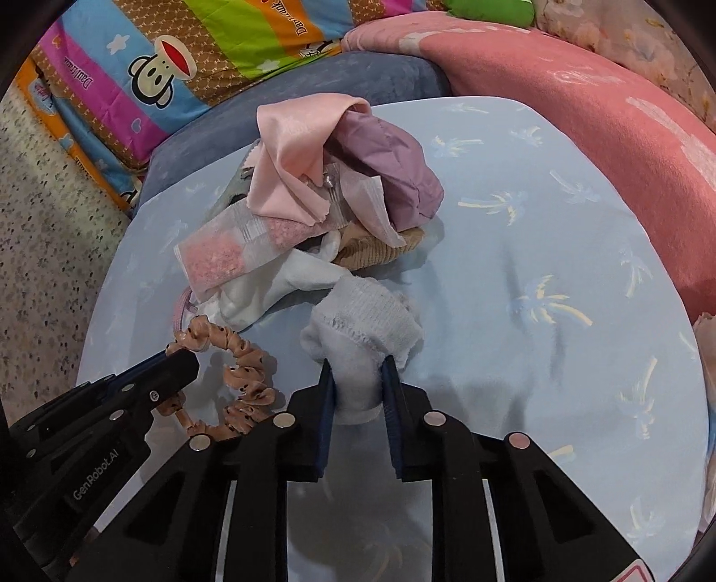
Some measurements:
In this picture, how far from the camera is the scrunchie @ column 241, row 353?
14.0 cm.
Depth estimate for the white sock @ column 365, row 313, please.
10.9 cm.
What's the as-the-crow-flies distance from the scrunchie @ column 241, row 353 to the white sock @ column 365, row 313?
7.7 cm.
